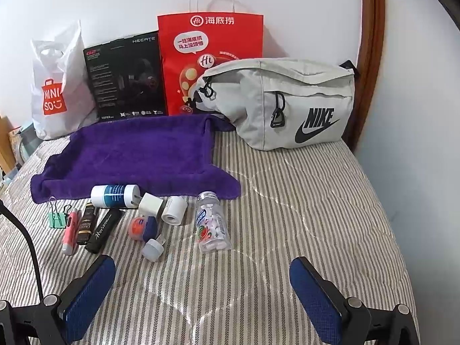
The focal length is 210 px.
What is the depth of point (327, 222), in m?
0.271
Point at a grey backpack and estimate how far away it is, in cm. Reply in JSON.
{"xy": [278, 102], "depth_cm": 31.5}
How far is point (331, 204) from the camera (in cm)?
29.4
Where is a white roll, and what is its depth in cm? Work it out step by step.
Location: (175, 207)
Endpoints: (169, 224), (179, 196)
Span in the image = sqrt((179 - 169)^2 + (224 - 196)^2) = 30 px
True span: about 4.1 cm
Distance from the camera = focal length * true span / span in the image = 210 * 4.1 / 30 = 28.7 cm
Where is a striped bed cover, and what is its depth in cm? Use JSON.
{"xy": [192, 328], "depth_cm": 19.0}
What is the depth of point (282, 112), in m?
0.323
